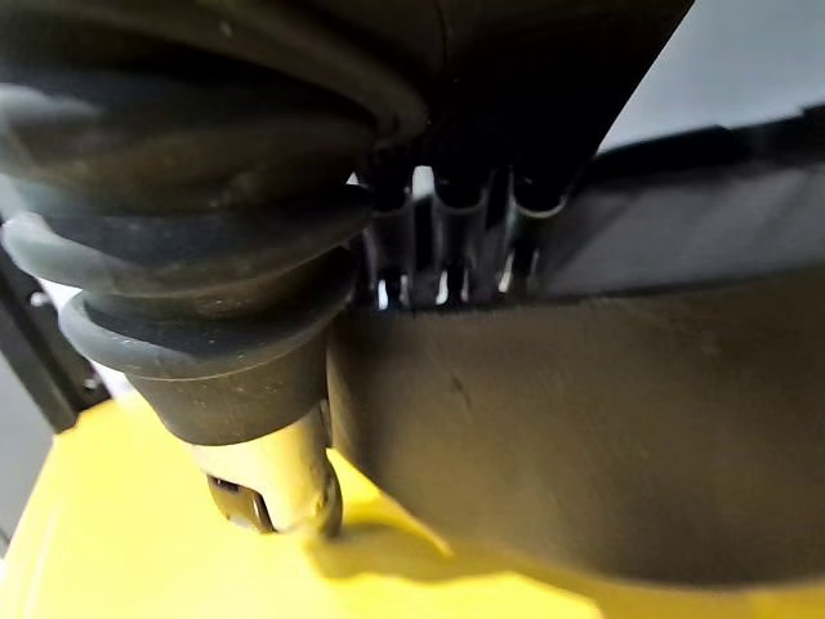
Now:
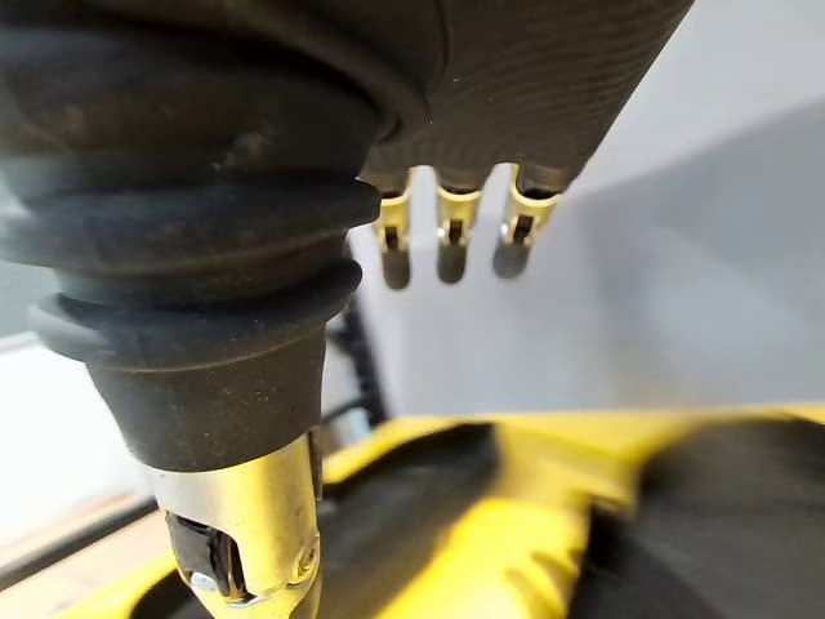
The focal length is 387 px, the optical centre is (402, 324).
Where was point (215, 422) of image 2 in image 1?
on the gripper
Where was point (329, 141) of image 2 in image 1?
on the gripper
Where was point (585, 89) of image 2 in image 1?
on the gripper
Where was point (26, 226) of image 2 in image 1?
moved
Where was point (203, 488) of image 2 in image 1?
on the gripper
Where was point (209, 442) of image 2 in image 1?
on the gripper
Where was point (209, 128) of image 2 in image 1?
on the gripper
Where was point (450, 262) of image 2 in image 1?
moved
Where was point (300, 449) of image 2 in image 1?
on the gripper
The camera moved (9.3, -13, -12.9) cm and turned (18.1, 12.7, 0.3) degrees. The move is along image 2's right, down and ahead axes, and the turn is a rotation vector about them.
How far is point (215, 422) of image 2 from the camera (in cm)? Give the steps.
Same point in image 1: it moves with the camera, so can't triangulate
Estimated depth ≈ 6.2 cm
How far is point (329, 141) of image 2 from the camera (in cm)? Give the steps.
Same point in image 1: it moves with the camera, so can't triangulate
Estimated depth ≈ 5.6 cm
